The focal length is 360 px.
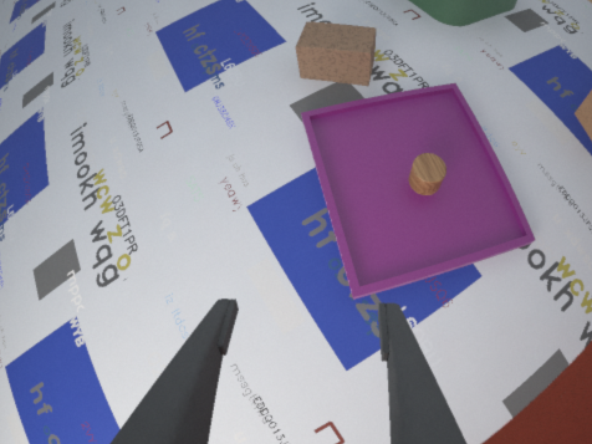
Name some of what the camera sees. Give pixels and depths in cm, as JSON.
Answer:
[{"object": "tray", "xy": [384, 202], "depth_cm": 31.6}, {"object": "cylinder", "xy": [427, 174], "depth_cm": 29.3}, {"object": "box", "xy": [336, 52], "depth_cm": 33.9}]

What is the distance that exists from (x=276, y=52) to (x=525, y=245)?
356mm

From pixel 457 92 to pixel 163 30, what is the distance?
0.427m

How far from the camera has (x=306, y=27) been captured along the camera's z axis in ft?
1.164

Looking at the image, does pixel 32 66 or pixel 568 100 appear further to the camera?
pixel 32 66

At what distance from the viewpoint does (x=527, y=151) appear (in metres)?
0.319

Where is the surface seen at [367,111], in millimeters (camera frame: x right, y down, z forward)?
(73, -115, 357)

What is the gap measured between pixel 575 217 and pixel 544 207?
39 mm

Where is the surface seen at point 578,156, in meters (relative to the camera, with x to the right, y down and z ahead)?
(0.313, -0.076, 0.308)

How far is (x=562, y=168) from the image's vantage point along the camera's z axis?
0.306 metres

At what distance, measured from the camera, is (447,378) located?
9.98 inches

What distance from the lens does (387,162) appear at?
33.1 centimetres

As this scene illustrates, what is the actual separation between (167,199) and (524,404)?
38.6 centimetres

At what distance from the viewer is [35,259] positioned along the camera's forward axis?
353 mm

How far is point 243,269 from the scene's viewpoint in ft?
1.028

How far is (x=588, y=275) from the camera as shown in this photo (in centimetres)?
26.1
